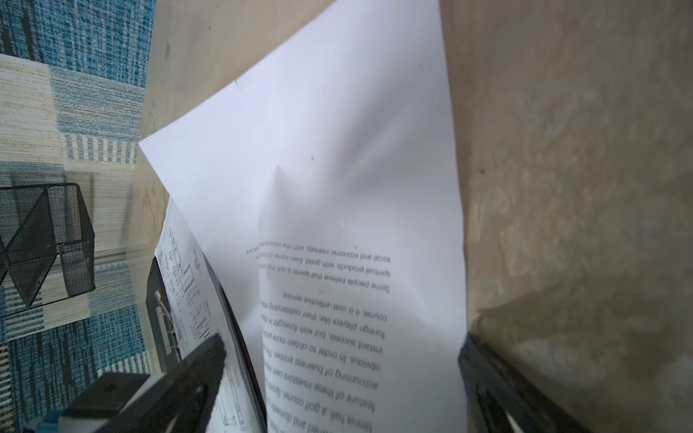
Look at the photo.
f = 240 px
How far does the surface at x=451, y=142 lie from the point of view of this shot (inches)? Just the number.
3.7
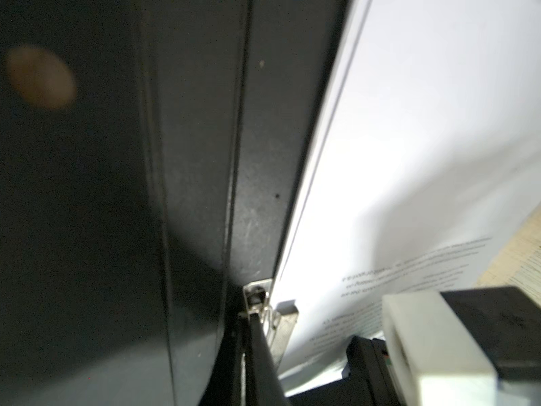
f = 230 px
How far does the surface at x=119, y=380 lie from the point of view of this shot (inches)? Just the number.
3.3
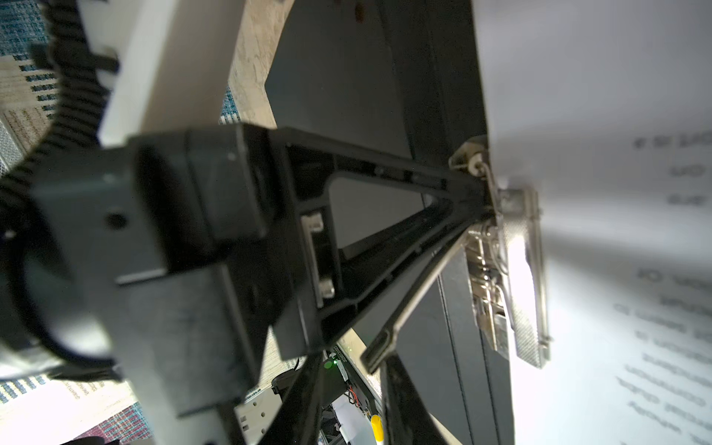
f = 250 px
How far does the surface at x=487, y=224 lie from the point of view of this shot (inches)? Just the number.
4.1
